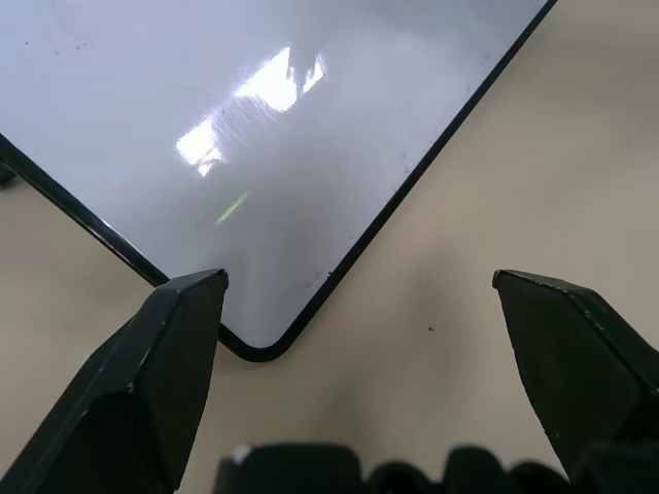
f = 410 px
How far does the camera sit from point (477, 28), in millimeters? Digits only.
192
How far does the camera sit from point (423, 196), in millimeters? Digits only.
167
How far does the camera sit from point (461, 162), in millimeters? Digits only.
174
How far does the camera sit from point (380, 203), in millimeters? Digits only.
158
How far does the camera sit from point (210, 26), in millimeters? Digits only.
142
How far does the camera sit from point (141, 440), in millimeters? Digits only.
62
